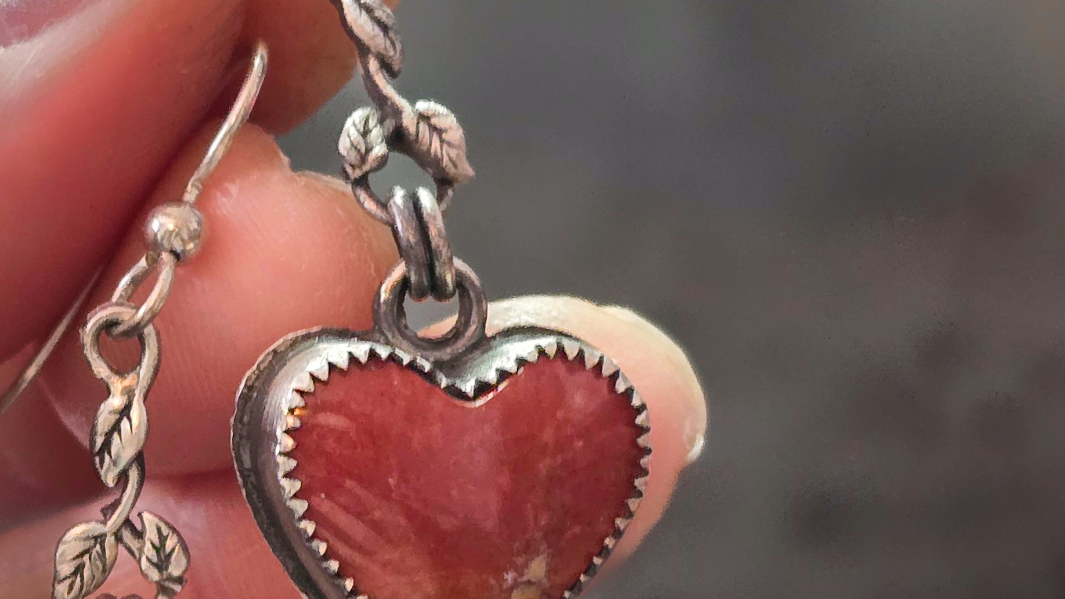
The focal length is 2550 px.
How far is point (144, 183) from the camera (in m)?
0.142
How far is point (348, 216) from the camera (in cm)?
14.1
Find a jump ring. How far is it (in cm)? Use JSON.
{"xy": [423, 244], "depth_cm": 13.6}
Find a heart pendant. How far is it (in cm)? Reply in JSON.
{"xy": [439, 487], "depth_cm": 13.2}
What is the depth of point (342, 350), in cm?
13.1
